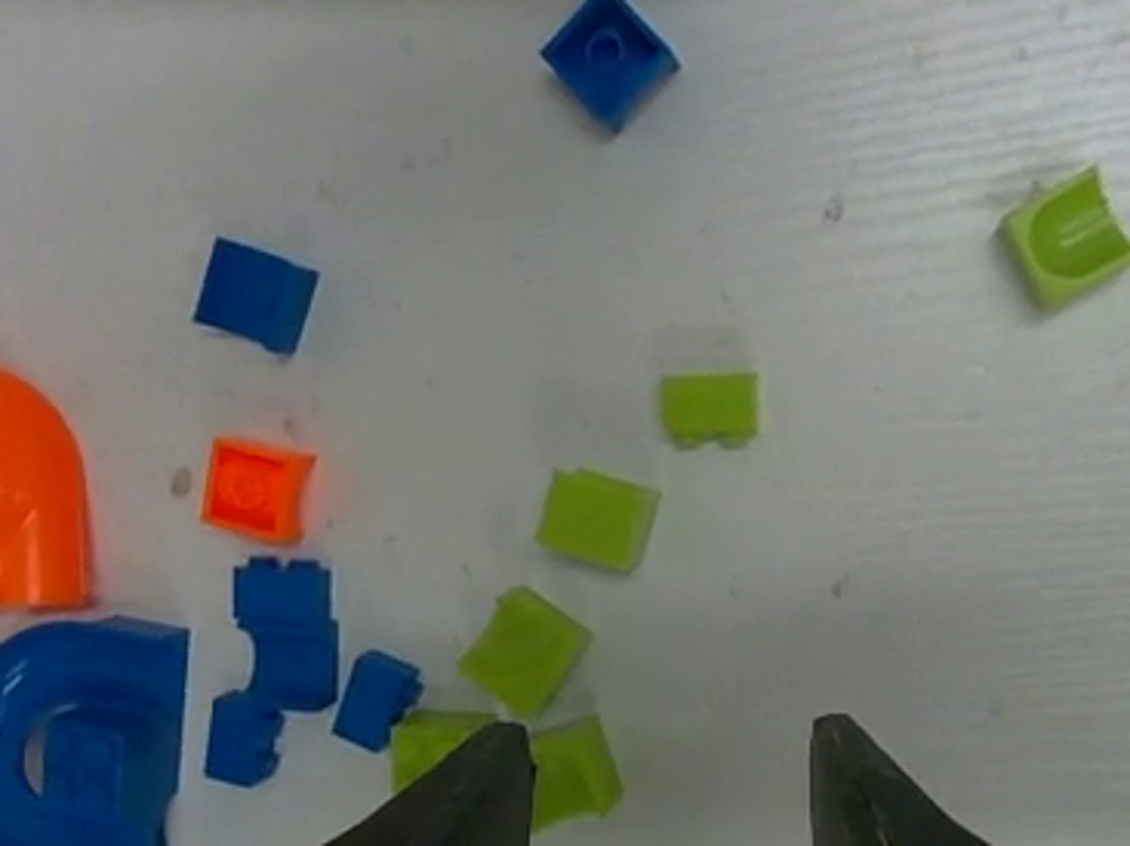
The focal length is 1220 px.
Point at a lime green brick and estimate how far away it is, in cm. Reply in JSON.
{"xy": [531, 641], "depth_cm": 21.1}
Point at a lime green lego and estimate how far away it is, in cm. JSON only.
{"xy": [1069, 247], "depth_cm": 19.0}
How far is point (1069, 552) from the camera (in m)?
0.20
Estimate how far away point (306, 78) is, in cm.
21.2
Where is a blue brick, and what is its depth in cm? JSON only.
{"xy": [605, 53], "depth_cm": 19.7}
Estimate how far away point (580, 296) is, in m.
0.21
